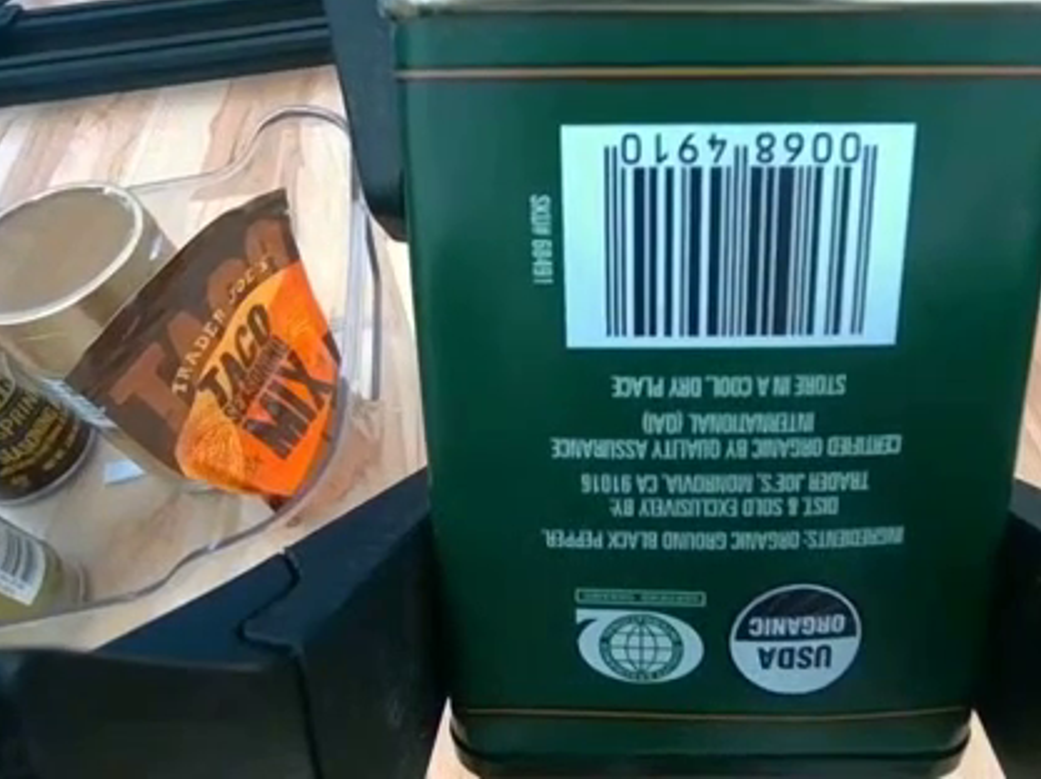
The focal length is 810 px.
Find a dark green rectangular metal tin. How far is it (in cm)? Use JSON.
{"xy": [929, 53], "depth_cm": 6.2}
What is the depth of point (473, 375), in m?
0.071
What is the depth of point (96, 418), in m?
0.262
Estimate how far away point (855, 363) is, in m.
0.070
